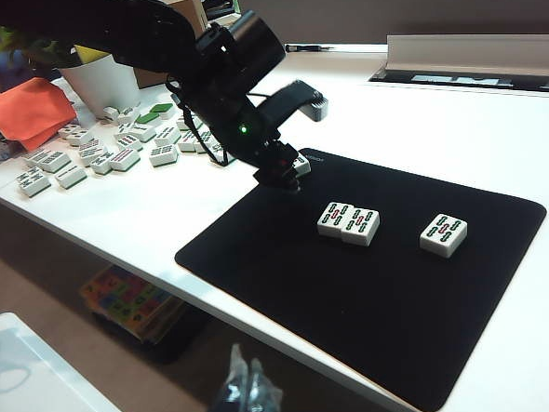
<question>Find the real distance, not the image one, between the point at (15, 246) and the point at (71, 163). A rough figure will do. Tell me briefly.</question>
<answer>Just about 145cm.</answer>
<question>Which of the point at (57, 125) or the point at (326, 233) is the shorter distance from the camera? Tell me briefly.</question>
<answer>Should be the point at (326, 233).</answer>
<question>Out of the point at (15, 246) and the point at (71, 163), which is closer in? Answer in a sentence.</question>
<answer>That would be the point at (71, 163).</answer>
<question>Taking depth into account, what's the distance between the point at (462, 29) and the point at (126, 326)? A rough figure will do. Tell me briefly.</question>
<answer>Best guess: 113cm.</answer>
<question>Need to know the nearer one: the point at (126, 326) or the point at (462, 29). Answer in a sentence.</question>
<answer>The point at (462, 29) is closer.</answer>
